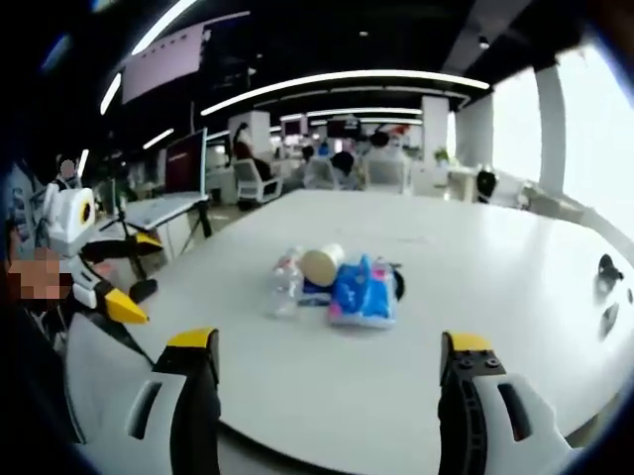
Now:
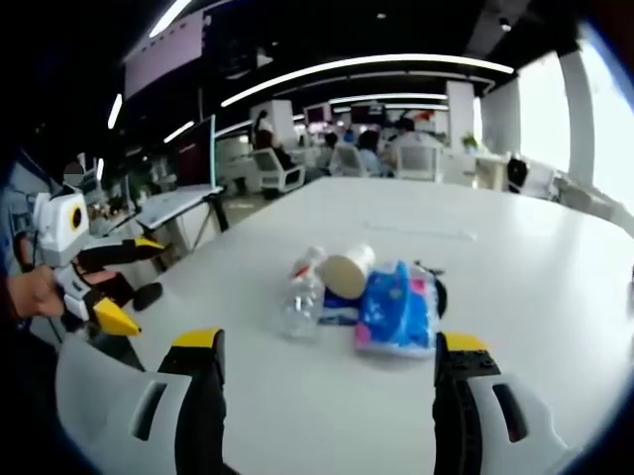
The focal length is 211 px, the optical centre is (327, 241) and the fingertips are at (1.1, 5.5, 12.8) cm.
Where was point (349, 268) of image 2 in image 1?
[323, 260]
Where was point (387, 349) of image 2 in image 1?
[354, 322]
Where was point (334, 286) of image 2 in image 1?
[311, 276]
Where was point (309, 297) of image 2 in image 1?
[291, 284]
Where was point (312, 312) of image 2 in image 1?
[294, 295]
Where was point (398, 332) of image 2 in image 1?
[363, 307]
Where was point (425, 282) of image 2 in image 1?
[385, 272]
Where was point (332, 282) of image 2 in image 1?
[309, 273]
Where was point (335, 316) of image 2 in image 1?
[312, 299]
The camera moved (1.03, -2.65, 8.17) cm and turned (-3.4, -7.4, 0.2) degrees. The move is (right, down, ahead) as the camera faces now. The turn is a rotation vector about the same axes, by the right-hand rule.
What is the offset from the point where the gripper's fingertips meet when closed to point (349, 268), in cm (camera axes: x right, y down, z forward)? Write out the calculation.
Same point in image 1: (323, 260)
Lens distortion: small
Without the rotation = (323, 260) rotated by (3.4, 7.4, -0.2) degrees = (350, 247)
Parallax in y = 247 - 268 = -21 px
Pixels from centre = 247 - 241 = 6 px
Depth = (focal length × move down - pixels from centre × move ahead) / parallax = (211 × (-2.65) - 6 × 8.17) / (-21) = (-559.15 - 49.02) / (-21) = -608.17 / (-21) = 29.0 cm
Right of the camera = (x - centre x) × depth / focal length = (349 - 327) × 29.0 / 211 = 3.0 cm
Down from the camera = (y - centre y) × depth / focal length = (268 - 241) × 29.0 / 211 = 3.7 cm
From the fingertips = (right, down, depth) - fingertips = (3.0, 3.7, 29.0) - (1.1, 5.5, 12.8) = (1.9, -1.8, 16.2) cm
Between the fingers? no
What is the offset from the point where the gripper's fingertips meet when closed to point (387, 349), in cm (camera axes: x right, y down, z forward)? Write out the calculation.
Same point in image 1: (354, 322)
Lens distortion: too large to triangulate
Estimated depth ≈ 22.4 cm
Right of the camera ≈ 7.4 cm
Down from the camera ≈ 13.3 cm
From the fingertips = (right, down, depth) - fingertips = (7.4, 13.3, 22.4) - (1.1, 5.5, 12.8) = (6.3, 7.8, 9.6) cm
Between the fingers? no
